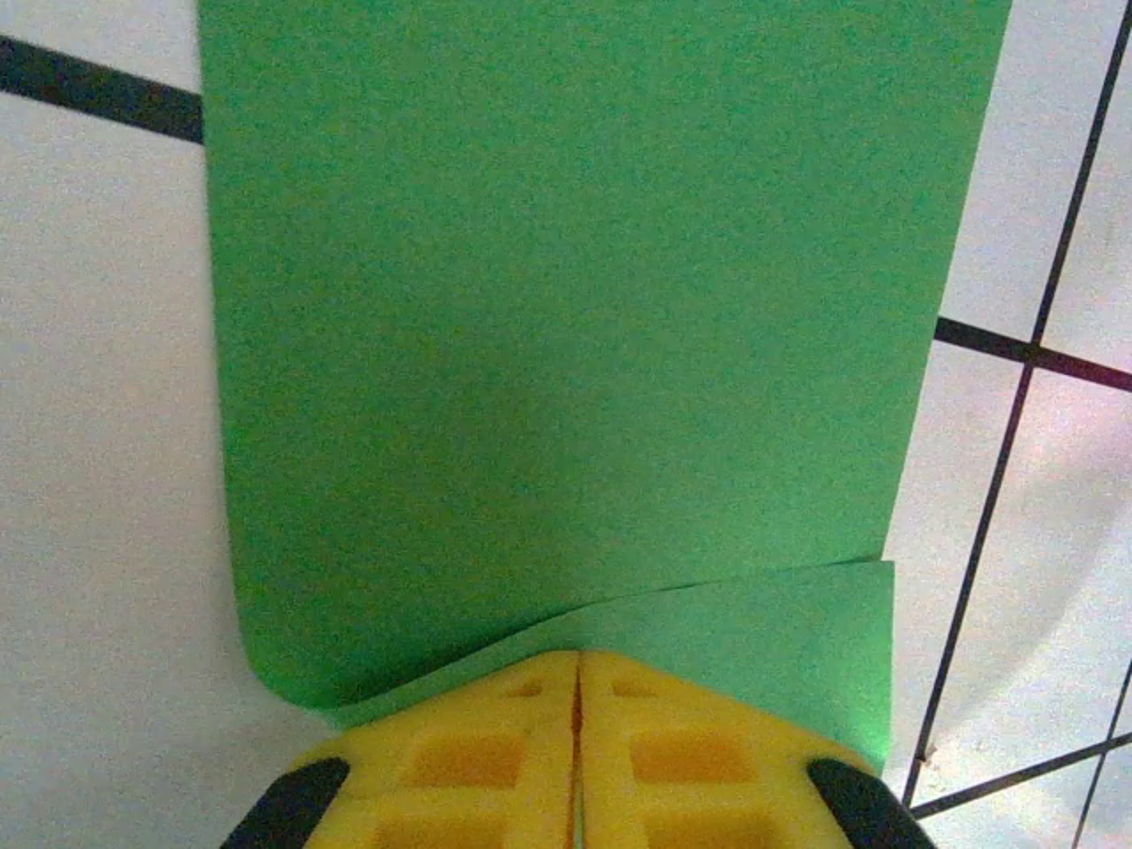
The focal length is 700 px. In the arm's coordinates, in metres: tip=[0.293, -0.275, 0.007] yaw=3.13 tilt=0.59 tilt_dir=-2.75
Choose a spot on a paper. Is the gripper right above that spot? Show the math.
Paper: pixel (566, 319)
Going straight down, the gripper lands at: (573, 683)
Gap right in the image: about -0.002 m
Gap up in the image: about 0.048 m
Image right, in the arm's axes = (cos(yaw), sin(yaw)) = (cos(3.13), sin(3.13)) = (-1.000, 0.012)
Image up, in the arm's axes = (-sin(yaw), cos(yaw)) = (-0.012, -1.000)
Move = gap right * image right + gap up * image up = -0.002 * (-1.000, 0.012) + 0.048 * (-0.012, -1.000) = (0.001, -0.048) m
Goal = tip + move = (0.293, -0.275) + (0.001, -0.048) = (0.294, -0.323) m
Distance to move = sqrt(0.001^2 + (-0.048)^2) = 0.048 m
Lined up (within 0.02 m)? 0.048 >= 0.02, so no
